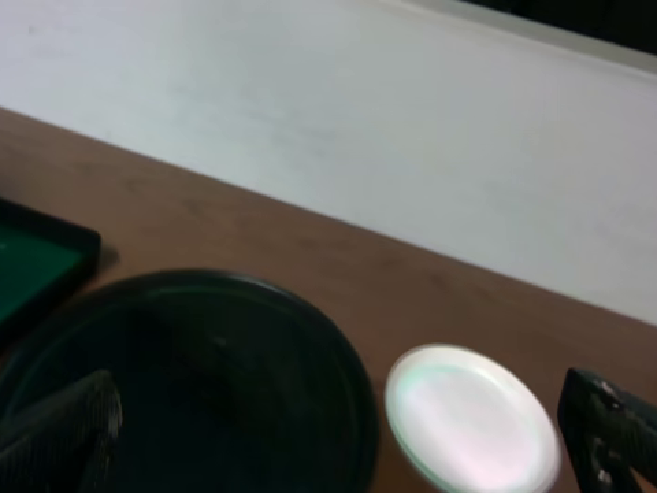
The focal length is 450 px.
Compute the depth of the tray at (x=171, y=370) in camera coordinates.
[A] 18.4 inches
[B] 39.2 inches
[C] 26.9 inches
A

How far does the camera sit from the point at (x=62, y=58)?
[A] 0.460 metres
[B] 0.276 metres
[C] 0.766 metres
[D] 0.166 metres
C

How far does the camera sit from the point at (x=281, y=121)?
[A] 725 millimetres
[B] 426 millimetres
A

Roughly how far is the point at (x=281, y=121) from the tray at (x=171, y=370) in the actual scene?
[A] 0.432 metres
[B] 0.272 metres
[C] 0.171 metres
A

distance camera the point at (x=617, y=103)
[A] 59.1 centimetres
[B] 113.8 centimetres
A

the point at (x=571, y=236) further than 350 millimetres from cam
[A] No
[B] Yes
B

